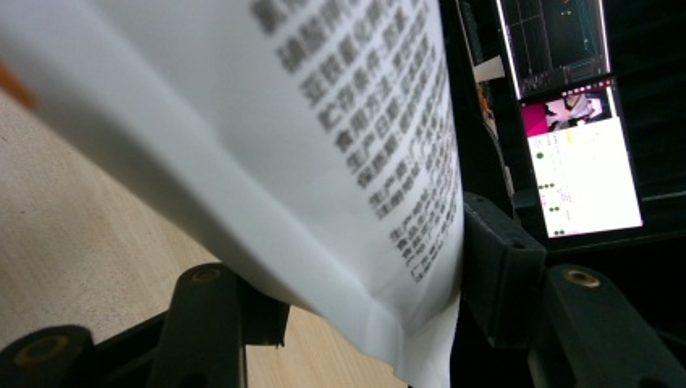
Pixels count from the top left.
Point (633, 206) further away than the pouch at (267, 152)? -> yep
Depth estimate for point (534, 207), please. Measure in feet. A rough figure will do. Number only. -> 11
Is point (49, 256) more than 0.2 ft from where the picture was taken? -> yep
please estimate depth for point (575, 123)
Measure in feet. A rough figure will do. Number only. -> 11
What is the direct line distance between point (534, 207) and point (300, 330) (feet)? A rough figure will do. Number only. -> 12
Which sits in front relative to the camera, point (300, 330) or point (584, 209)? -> point (300, 330)
